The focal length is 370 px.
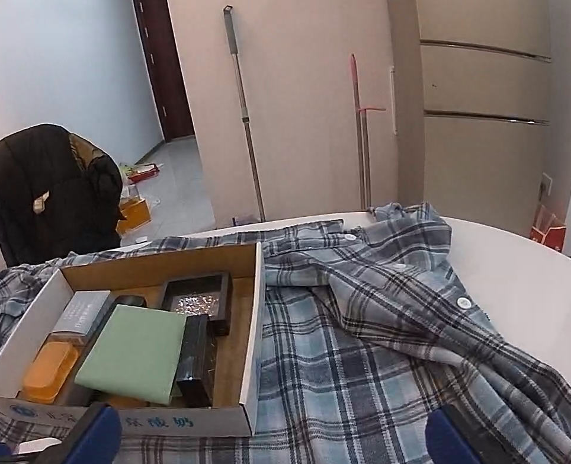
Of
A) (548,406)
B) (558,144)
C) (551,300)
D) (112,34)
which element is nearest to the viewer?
(548,406)

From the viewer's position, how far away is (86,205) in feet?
4.458

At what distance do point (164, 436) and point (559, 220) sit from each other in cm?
175.0

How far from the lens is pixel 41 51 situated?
2.034 meters

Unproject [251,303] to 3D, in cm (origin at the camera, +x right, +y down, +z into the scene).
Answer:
(-3.1, 6.6, 33.0)

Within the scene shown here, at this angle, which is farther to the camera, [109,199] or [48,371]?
[109,199]

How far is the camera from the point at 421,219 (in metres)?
0.378

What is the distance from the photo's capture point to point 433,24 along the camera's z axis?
0.973 metres

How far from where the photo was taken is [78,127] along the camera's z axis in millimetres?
2566

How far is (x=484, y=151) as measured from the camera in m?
1.164

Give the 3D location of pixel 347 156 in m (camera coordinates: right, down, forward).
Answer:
(0.293, -0.364, 1.687)

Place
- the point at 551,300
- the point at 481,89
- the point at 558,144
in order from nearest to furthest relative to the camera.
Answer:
the point at 551,300 → the point at 481,89 → the point at 558,144

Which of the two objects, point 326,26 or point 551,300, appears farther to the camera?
point 326,26

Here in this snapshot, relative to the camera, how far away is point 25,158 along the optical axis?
120.8cm

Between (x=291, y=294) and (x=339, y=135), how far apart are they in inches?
56.07

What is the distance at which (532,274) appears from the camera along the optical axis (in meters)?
0.328

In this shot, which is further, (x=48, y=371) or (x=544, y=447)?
(x=48, y=371)

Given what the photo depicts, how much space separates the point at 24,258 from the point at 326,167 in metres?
1.452

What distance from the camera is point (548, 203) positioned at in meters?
1.434

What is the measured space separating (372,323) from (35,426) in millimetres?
297

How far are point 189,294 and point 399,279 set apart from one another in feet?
0.636

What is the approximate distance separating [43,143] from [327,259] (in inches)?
55.91

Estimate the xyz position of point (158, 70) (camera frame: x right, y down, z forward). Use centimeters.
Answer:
(-147.2, -201.3, 391.2)
